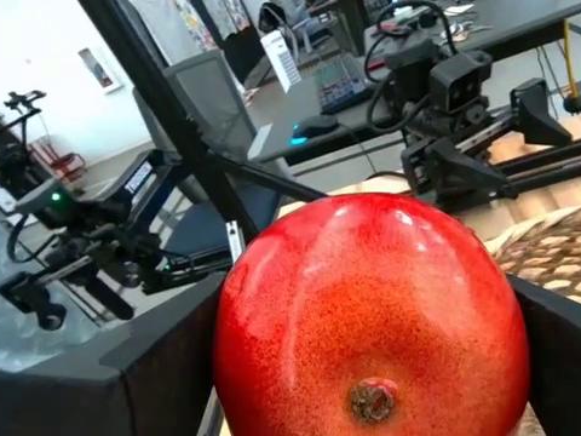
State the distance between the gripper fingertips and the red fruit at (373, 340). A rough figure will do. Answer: Roughly 3 centimetres
